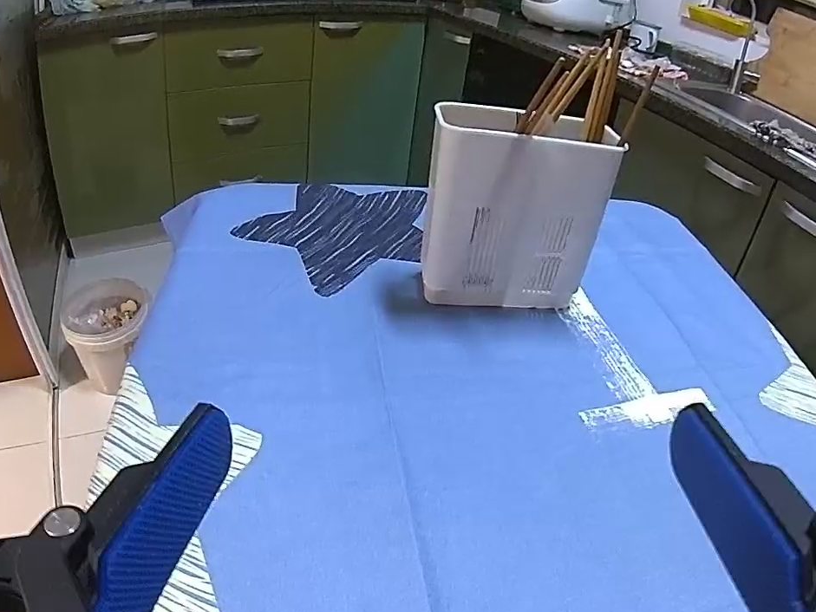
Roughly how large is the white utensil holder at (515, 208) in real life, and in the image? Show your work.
True size ≈ 13.8 cm
Edge pixels: (428, 201), (602, 217)
Size in the image = √((602 − 428)² + (217 − 201)²) = 175 px
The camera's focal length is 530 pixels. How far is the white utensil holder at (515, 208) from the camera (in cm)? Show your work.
Distance = focal length × true size ÷ size in the image = 530 × 13.8 ÷ 175 = 41.8 cm
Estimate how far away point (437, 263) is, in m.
0.425
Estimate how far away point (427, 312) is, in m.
0.440
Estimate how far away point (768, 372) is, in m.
0.425
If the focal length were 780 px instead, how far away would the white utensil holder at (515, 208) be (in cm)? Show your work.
Distance = focal length × true size ÷ size in the image = 780 × 13.8 ÷ 175 = 61.5 cm
